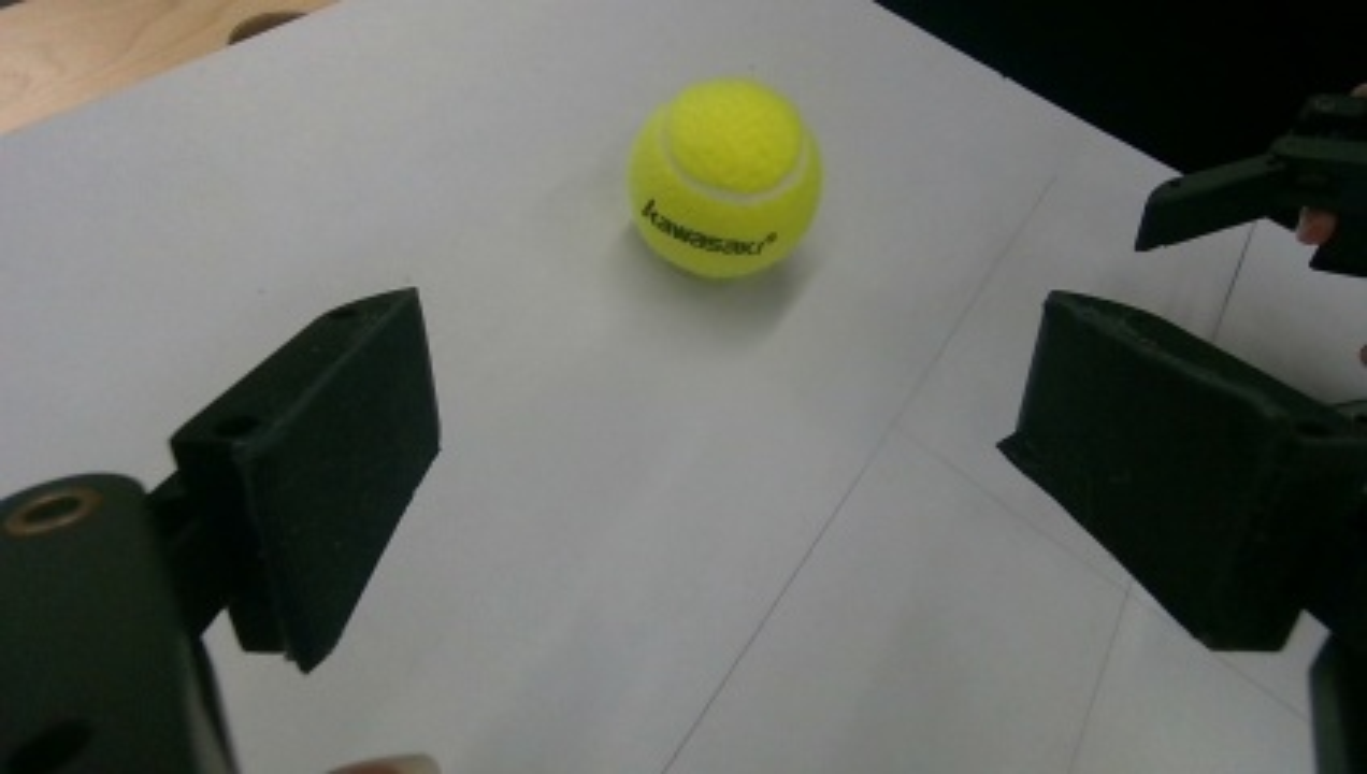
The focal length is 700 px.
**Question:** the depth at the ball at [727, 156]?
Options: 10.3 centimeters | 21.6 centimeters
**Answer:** 21.6 centimeters

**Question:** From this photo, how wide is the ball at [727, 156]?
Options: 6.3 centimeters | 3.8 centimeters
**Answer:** 6.3 centimeters

